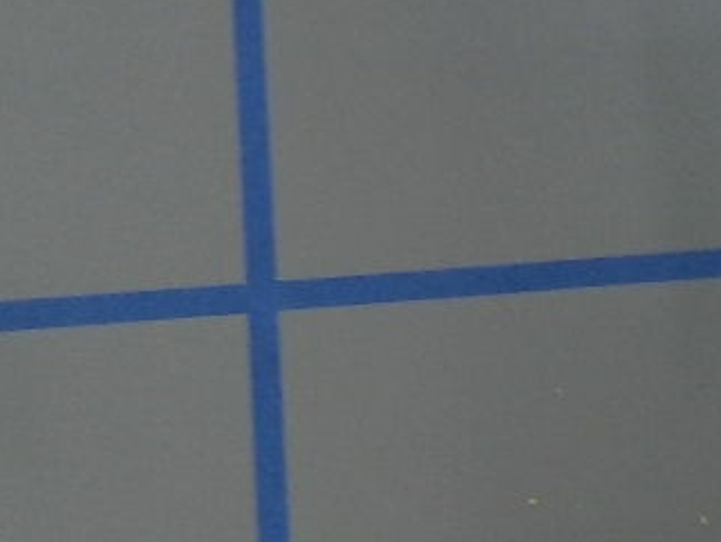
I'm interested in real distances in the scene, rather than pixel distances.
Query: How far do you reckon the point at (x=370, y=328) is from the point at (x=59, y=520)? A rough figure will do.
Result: 5 inches
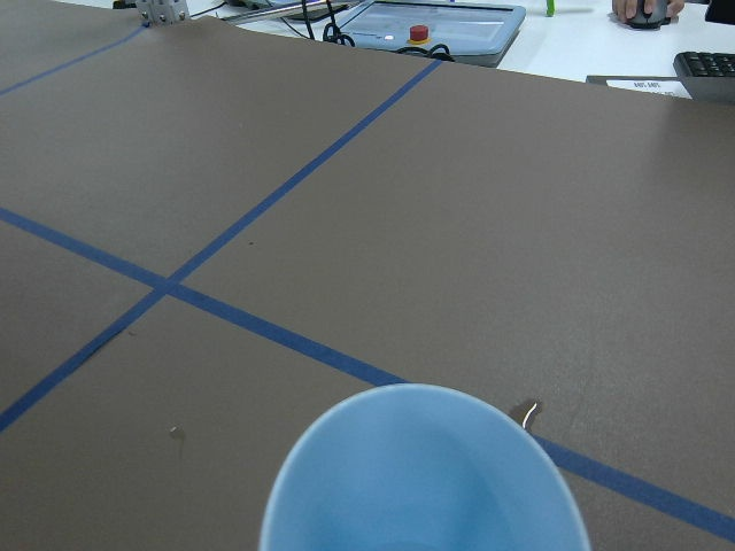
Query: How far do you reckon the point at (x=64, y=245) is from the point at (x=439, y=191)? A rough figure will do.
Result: 10 inches
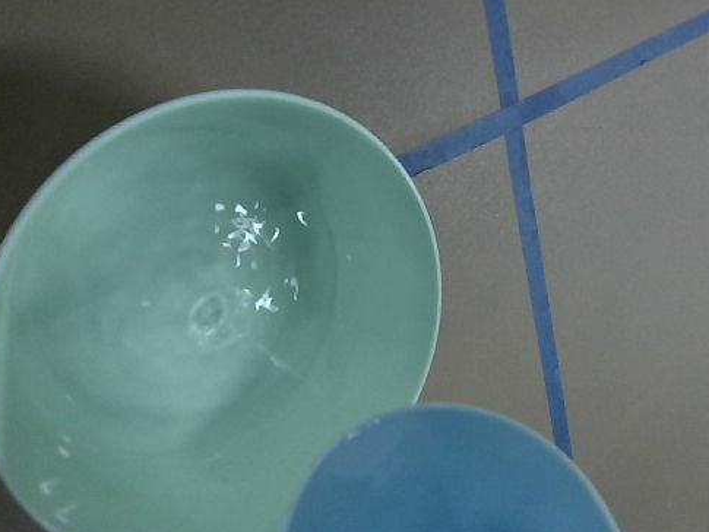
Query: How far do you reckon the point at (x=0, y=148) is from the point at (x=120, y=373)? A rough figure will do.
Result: 3 inches
